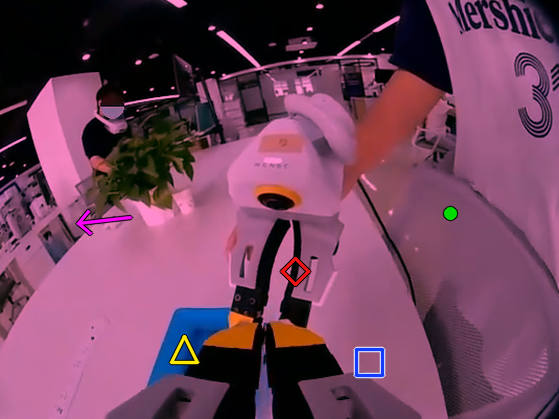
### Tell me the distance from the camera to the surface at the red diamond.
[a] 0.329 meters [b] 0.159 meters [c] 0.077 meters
b

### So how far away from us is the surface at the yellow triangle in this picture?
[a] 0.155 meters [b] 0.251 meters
b

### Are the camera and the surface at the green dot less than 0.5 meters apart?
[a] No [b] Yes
b

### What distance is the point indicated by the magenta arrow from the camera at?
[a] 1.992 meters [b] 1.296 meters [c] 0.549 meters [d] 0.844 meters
a

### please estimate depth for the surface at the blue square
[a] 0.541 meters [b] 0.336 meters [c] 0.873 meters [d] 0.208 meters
d

